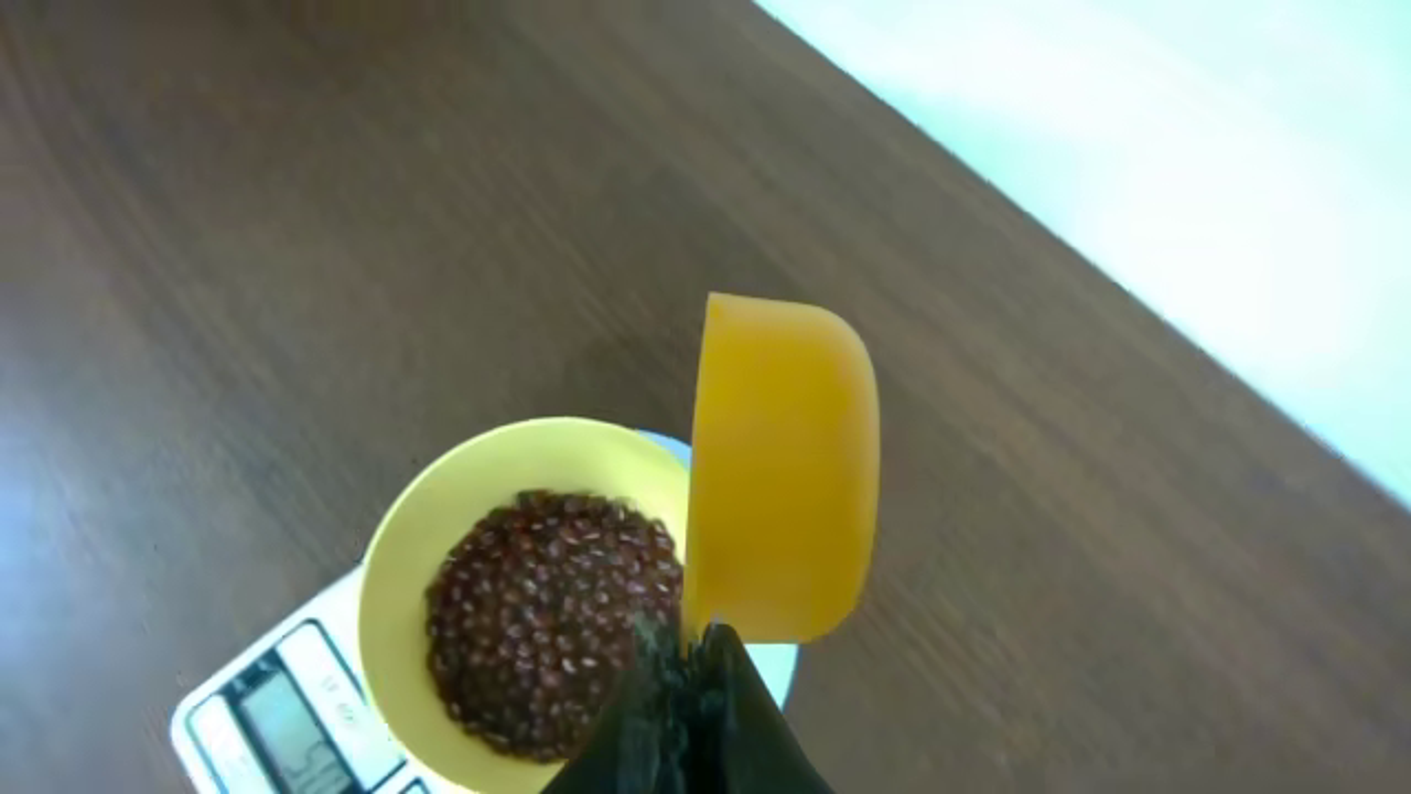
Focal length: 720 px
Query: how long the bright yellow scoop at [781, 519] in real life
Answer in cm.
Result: 5.6 cm
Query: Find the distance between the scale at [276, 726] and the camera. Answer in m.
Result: 0.257 m
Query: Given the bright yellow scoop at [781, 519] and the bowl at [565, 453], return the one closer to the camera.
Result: The bright yellow scoop
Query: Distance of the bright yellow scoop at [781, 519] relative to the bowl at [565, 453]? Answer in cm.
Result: 16.7 cm
